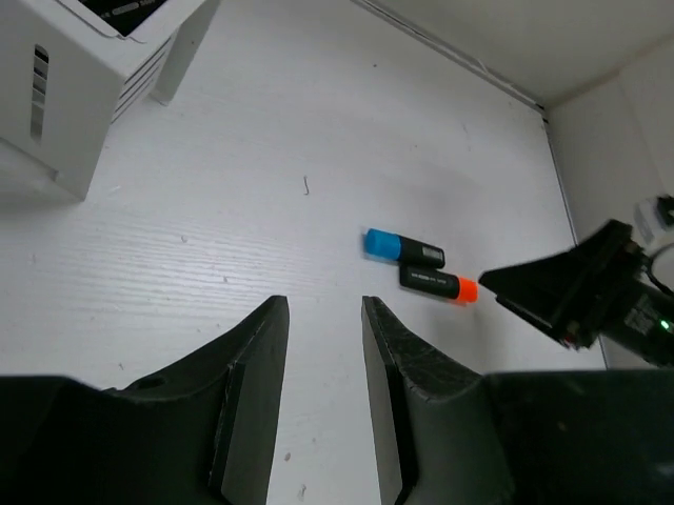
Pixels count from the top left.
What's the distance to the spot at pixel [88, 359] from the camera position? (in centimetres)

23.9

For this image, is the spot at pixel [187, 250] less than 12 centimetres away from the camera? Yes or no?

no

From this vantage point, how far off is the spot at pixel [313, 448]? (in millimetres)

309

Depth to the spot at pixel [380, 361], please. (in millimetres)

87

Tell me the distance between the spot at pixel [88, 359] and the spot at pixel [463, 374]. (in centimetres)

23.9

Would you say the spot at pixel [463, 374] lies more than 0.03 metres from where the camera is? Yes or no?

yes

